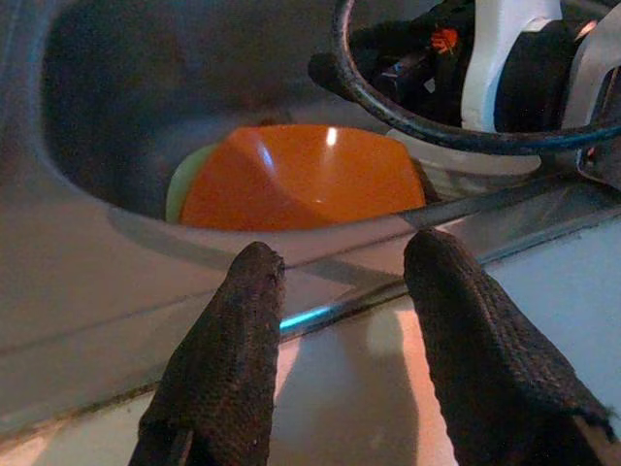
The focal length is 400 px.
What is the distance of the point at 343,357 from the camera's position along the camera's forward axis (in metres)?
0.111

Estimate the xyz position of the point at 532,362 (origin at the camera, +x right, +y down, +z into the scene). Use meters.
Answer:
(0.033, 0.019, 0.059)

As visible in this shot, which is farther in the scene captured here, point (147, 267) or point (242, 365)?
point (147, 267)

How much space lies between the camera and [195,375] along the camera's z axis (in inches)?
2.41

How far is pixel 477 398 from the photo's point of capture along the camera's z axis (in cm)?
6.4

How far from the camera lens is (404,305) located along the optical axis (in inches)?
4.78

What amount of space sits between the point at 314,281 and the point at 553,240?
0.094 meters

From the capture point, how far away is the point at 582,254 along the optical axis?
0.143 metres

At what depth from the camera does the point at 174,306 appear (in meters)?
0.111

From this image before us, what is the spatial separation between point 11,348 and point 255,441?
0.254 feet

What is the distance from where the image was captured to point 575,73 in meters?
0.128

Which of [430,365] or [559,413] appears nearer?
[559,413]

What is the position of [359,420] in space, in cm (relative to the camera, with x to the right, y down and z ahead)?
(1.2, 4.8, 10.2)

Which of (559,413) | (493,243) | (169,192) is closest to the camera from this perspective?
(559,413)

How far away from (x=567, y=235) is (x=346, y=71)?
0.107 m

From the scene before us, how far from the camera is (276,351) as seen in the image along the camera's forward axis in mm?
80

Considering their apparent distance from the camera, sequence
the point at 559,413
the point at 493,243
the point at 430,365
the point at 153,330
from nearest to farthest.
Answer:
the point at 559,413, the point at 430,365, the point at 153,330, the point at 493,243

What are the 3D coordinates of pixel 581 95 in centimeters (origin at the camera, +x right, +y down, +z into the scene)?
(8.9, -4.7, 12.9)

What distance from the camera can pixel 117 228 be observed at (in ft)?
0.427

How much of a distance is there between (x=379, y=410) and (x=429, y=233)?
0.049 metres

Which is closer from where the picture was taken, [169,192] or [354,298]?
[354,298]

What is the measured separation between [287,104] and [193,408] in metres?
0.470

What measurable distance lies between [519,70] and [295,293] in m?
0.110
